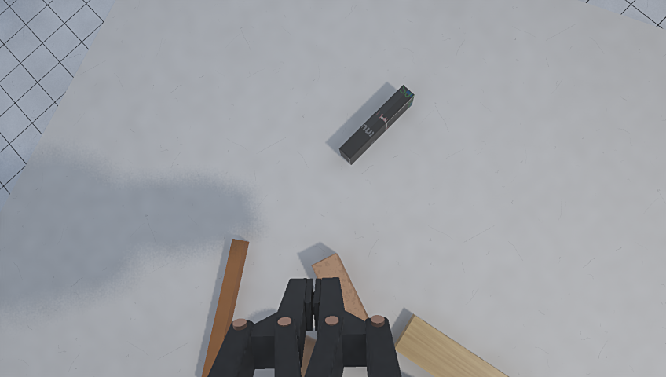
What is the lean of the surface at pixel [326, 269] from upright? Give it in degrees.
90
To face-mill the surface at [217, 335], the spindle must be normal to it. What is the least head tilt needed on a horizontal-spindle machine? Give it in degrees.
90
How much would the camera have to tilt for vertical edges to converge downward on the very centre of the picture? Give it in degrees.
11
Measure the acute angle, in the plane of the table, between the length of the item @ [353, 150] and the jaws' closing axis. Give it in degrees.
43
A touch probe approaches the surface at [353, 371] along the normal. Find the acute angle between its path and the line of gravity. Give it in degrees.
62
